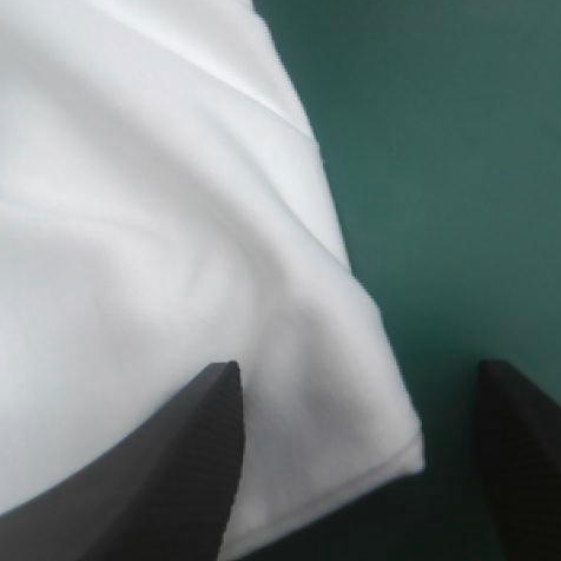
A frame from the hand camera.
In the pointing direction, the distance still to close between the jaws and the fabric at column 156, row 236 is 1 in.
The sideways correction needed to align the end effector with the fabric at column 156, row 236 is 2 in to the left.
